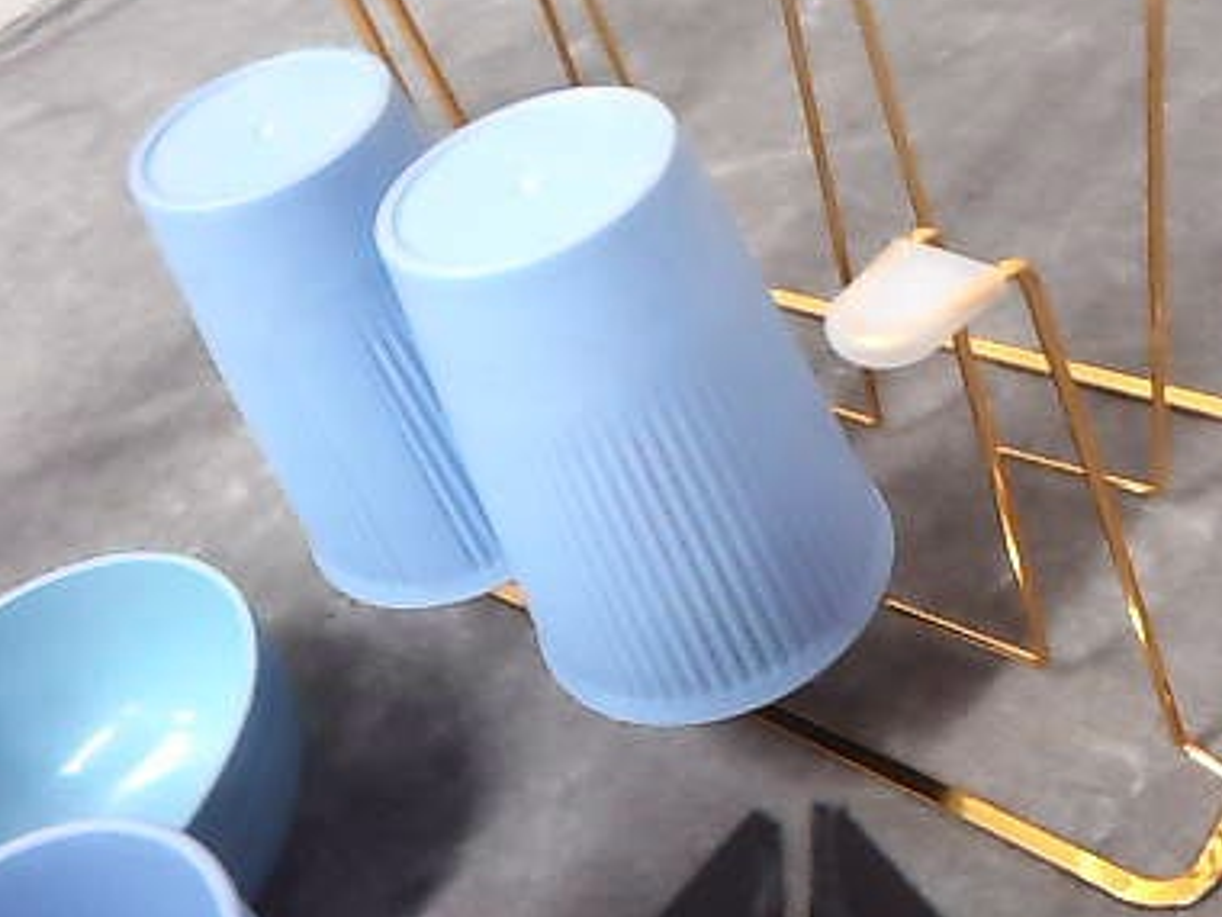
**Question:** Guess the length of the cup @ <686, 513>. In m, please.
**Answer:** 0.126m.

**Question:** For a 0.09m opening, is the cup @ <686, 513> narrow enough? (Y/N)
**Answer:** Y.

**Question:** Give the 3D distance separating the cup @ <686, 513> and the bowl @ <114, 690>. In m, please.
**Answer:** 0.196m.

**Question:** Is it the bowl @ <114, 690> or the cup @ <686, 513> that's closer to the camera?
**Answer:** The cup.

